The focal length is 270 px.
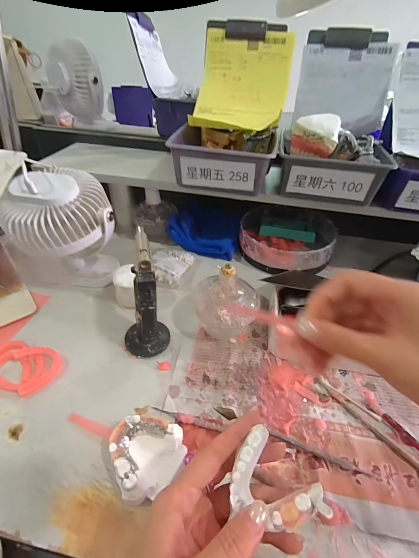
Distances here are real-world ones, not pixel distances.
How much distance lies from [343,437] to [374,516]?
0.065 meters

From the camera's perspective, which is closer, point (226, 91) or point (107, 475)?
point (107, 475)

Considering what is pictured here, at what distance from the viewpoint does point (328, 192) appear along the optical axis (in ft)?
1.335

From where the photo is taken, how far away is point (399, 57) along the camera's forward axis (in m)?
0.453

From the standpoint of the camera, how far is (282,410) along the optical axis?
313 mm

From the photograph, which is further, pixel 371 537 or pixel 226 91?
pixel 226 91

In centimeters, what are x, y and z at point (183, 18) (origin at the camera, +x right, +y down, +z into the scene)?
(-8.5, -85.2, 88.2)

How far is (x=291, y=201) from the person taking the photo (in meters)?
0.434

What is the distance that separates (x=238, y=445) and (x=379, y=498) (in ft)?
0.551

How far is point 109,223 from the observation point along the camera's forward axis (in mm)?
402

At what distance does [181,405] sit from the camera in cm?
31.3

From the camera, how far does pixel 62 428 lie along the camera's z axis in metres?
0.291

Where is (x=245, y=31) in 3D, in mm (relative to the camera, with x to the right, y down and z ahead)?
(63, -437, 475)

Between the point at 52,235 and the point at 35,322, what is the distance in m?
0.136

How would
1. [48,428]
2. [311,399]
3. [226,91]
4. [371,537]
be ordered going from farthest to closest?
[226,91]
[311,399]
[48,428]
[371,537]

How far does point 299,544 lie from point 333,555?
85mm

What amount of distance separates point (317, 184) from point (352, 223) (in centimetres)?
26.5

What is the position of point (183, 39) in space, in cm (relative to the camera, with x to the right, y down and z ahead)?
(-8.7, -81.4, 91.7)

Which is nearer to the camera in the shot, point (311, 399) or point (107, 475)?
point (107, 475)

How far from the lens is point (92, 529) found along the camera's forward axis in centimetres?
23.2

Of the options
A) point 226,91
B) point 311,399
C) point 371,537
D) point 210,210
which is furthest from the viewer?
point 210,210

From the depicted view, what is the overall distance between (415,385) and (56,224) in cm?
40.3

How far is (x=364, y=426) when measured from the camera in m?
0.304
